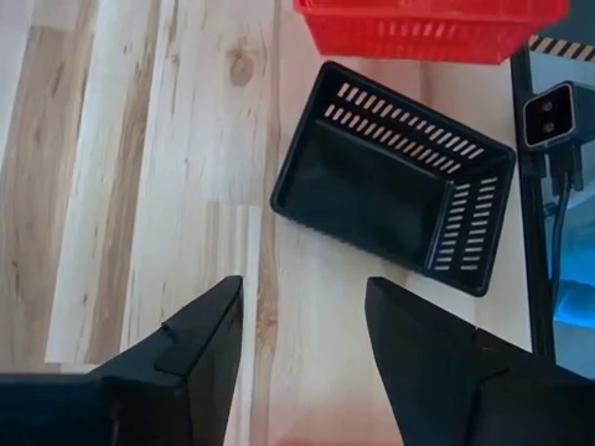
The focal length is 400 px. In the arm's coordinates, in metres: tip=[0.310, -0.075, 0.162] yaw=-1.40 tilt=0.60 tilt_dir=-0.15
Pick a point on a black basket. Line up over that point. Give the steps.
Black basket: pixel (391, 186)
Where the gripper would land: (238, 308)
Offset right in the image ≈ 0.122 m
Offset up in the image ≈ 0.097 m
Image right, in the arm's axes = (cos(yaw), sin(yaw)) = (cos(-1.40), sin(-1.40)) = (0.170, -0.985)
Image up, in the arm's axes = (-sin(yaw), cos(yaw)) = (0.985, 0.170)
Move = offset right * image right + offset up * image up = 0.122 * (0.170, -0.985) + 0.097 * (0.985, 0.170) = (0.116, -0.104) m
Target = tip + move = (0.310, -0.075) + (0.116, -0.104) = (0.426, -0.179) m
Distance to move = sqrt(0.116^2 + (-0.104)^2) = 0.156 m
Lined up before moving (within 0.02 m)? 0.156 >= 0.02, so no
